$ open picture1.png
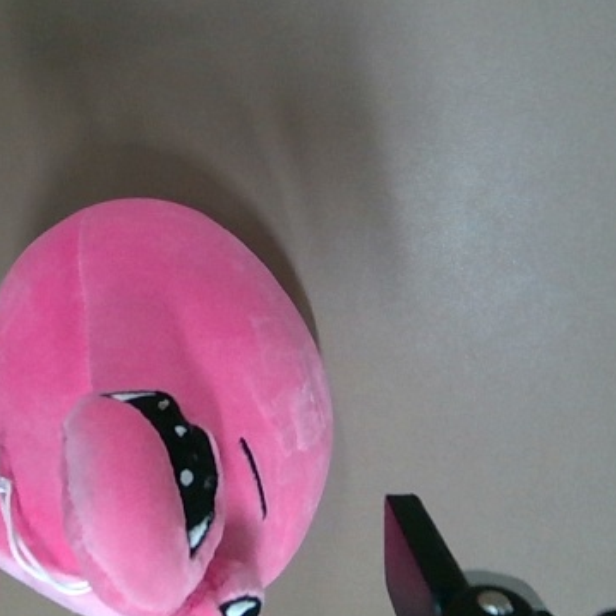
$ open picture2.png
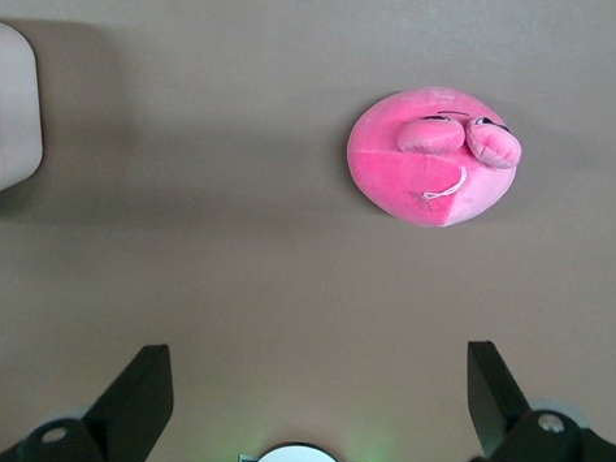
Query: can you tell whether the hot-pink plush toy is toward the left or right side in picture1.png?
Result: left
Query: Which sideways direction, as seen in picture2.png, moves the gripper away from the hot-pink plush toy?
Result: left
